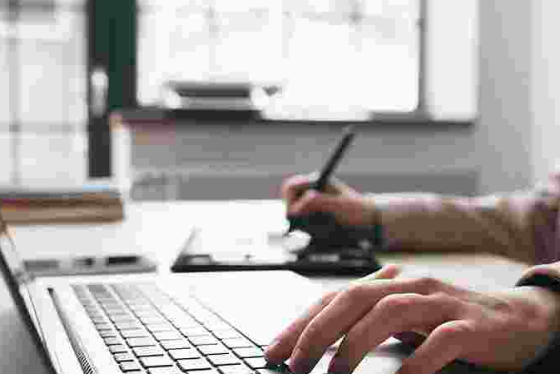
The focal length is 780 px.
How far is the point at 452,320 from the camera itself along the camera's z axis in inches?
17.6

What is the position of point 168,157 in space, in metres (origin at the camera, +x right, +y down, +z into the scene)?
(-0.37, -0.10, 2.57)

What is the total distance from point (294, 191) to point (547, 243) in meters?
0.40

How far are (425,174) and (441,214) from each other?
1781 mm

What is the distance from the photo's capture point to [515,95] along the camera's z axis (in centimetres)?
297

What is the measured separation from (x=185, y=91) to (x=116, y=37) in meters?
0.37

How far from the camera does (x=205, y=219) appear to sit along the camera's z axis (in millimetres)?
1306

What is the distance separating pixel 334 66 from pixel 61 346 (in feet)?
8.55

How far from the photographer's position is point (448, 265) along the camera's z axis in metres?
0.94

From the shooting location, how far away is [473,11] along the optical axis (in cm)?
293

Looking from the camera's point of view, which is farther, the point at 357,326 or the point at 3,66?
the point at 3,66

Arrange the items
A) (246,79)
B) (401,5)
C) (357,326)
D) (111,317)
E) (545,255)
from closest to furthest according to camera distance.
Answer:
(357,326) → (111,317) → (545,255) → (246,79) → (401,5)

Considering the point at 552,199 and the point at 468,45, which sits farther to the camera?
the point at 468,45

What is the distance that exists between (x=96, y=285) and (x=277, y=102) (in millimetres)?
2229

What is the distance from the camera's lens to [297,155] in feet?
8.89

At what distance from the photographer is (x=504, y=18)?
2946 mm

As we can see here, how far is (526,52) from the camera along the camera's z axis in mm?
2973

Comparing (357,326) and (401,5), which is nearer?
(357,326)

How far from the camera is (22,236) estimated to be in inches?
44.7

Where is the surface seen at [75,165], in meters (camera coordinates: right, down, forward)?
(-0.73, -0.08, 2.76)

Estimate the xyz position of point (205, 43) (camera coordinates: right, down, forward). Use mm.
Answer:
(-271, -524, 2857)

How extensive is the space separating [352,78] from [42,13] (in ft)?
3.81

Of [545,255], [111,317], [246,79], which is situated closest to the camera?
[111,317]
